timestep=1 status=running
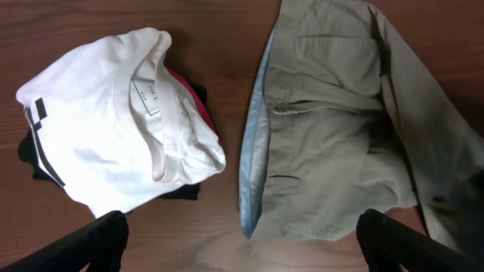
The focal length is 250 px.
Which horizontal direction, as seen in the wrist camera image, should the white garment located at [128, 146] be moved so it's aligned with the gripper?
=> right
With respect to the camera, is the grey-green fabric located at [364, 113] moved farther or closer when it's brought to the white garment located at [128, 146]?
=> closer
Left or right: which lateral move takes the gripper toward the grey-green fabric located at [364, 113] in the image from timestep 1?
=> right
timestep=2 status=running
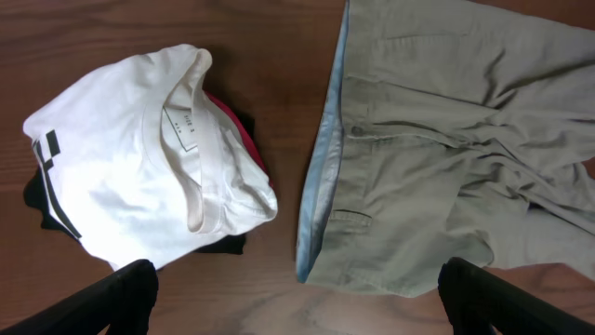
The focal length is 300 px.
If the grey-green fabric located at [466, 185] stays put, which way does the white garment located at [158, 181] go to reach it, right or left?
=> right
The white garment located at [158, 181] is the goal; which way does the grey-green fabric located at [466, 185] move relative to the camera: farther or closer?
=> closer
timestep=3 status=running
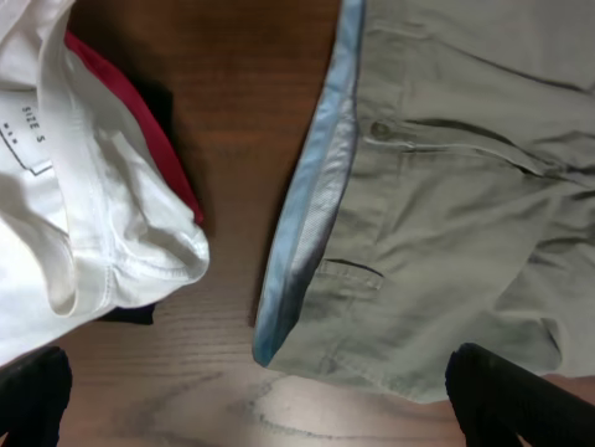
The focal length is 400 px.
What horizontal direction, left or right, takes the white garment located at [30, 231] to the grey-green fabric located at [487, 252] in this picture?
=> right
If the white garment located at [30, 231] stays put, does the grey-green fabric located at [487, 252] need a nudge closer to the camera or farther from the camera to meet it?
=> closer
